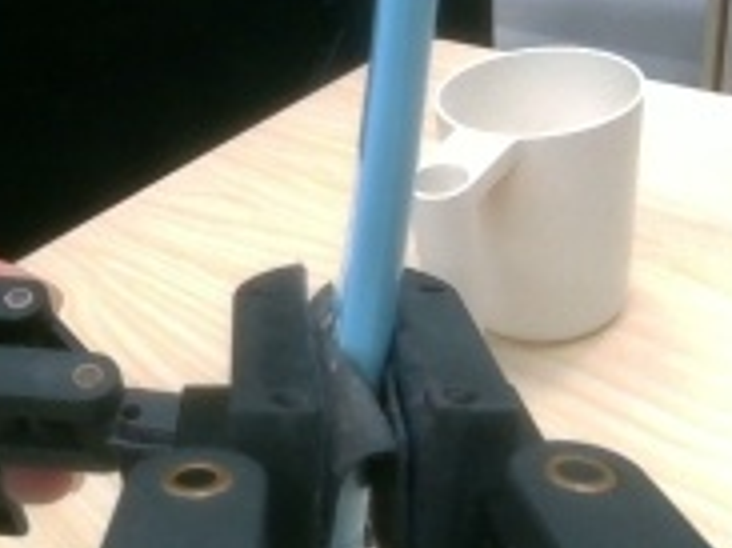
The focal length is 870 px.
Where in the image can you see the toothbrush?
(402,126)

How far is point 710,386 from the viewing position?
1.100 ft

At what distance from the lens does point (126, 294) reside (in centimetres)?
43.4

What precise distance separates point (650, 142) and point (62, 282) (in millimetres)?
321

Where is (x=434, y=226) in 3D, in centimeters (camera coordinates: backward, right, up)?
(-29.0, 2.1, 1.6)

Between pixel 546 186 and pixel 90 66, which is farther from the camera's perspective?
pixel 90 66

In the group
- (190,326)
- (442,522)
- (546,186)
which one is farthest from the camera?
(190,326)

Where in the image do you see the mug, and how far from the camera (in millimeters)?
(534, 190), 311 millimeters

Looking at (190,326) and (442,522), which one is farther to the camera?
(190,326)

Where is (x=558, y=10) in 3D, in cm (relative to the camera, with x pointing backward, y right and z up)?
(-227.8, 47.5, 66.9)

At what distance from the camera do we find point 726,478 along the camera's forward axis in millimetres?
302

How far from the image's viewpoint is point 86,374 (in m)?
0.134

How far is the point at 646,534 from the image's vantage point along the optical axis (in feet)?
0.224

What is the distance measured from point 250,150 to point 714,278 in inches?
10.99

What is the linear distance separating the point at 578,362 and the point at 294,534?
0.289 metres

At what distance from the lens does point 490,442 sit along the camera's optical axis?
8.0 cm

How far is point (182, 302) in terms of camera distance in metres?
0.421

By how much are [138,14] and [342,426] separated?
0.659 metres

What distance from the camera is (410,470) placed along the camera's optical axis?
3.25 inches
